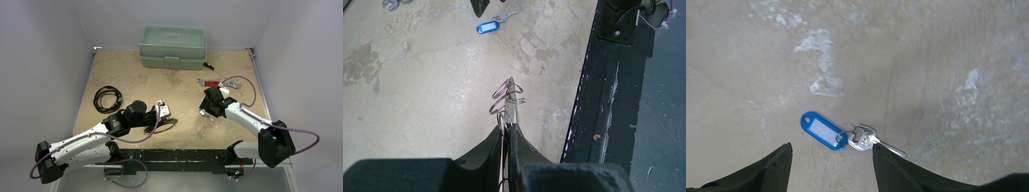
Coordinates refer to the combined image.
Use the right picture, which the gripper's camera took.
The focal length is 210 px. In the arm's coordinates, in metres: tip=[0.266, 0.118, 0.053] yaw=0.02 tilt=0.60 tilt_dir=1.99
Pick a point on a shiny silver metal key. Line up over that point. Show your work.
Shiny silver metal key: at (863, 140)
Going straight down, the gripper lands at: (844, 140)
Gap right in the image ≈ 0.017 m
Gap up in the image ≈ 0.000 m
Image right, in the arm's axes = (cos(yaw), sin(yaw)) = (cos(0.02), sin(0.02)) = (1.000, 0.020)
Image up, in the arm's axes = (-sin(yaw), cos(yaw)) = (-0.020, 1.000)
Move = gap right · image right + gap up · image up = 0.017 · (1.000, 0.020) + 0.000 · (-0.020, 1.000) = (0.017, 0.000) m
Goal = tip + move = (0.266, 0.118) + (0.017, 0.000) = (0.283, 0.118) m
Length of the move = √(0.017² + 0.000²) = 0.017 m
Lined up before moving (within 0.02 m)? 0.017 < 0.02, so yes
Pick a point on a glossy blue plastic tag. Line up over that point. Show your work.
Glossy blue plastic tag: at (822, 130)
Going straight down, the gripper lands at: (844, 140)
Gap right in the image ≈ -0.020 m
Gap up in the image ≈ 0.008 m
Image right, in the arm's axes = (cos(yaw), sin(yaw)) = (cos(0.02), sin(0.02)) = (1.000, 0.020)
Image up, in the arm's axes = (-sin(yaw), cos(yaw)) = (-0.020, 1.000)
Move = gap right · image right + gap up · image up = -0.020 · (1.000, 0.020) + 0.008 · (-0.020, 1.000) = (-0.020, 0.008) m
Goal = tip + move = (0.266, 0.118) + (-0.020, 0.008) = (0.246, 0.126) m
Length of the move = √((-0.020)² + 0.008²) = 0.022 m
Lined up before moving (within 0.02 m)? 0.022 ≥ 0.02, so no
